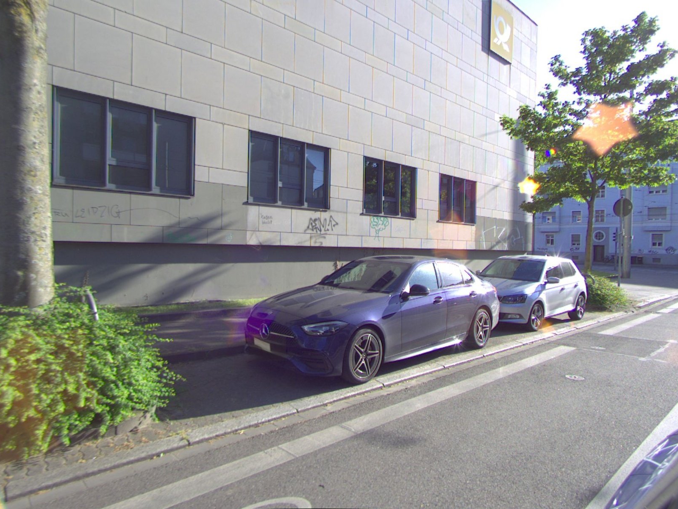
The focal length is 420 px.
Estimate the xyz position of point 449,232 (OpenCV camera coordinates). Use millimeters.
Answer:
(4006, -764, 15518)

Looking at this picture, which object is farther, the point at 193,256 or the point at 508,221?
the point at 508,221

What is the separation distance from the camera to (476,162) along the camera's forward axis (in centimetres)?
1664

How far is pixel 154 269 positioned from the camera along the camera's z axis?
8459 millimetres

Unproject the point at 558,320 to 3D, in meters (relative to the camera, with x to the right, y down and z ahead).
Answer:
(5.04, 1.46, 9.96)

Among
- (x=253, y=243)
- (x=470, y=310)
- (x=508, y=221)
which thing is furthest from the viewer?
(x=508, y=221)

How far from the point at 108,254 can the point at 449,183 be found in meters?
11.8

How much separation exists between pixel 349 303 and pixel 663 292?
15.8m

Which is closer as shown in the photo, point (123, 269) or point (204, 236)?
point (123, 269)

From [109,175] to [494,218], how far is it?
14.7 metres

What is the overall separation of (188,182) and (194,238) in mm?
1160

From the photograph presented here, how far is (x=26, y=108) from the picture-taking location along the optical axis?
342 centimetres

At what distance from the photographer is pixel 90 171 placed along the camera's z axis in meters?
7.54

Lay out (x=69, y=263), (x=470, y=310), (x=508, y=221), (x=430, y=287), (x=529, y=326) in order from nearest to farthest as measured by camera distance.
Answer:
(x=430, y=287) < (x=470, y=310) < (x=69, y=263) < (x=529, y=326) < (x=508, y=221)

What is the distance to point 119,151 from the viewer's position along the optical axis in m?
7.85

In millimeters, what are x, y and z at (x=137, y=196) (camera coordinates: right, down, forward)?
(-3945, -1088, 8015)

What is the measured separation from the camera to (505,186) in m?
18.3

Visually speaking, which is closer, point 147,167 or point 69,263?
point 69,263

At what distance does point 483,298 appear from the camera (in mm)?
6881

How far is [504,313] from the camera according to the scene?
859 centimetres

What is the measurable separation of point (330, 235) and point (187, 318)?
5142 mm

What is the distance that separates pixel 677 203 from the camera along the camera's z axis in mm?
56128

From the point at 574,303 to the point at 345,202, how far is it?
612 centimetres
